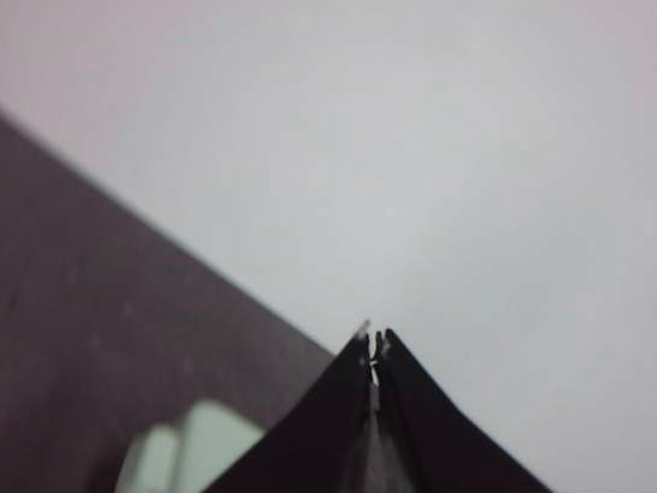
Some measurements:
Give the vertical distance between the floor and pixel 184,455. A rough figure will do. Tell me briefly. Relative to the floor, the height of pixel 184,455 is 9 centimetres.
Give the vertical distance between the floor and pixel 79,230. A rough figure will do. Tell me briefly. Pixel 79,230 is 0 centimetres above the floor.
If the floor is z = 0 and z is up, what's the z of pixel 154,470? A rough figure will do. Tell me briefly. Relative to the floor, the height of pixel 154,470 is 8 centimetres.
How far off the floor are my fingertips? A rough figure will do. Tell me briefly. The tool tip's height over the floor is 30 centimetres.
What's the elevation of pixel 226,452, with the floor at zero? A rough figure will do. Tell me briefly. Pixel 226,452 is 9 centimetres above the floor.
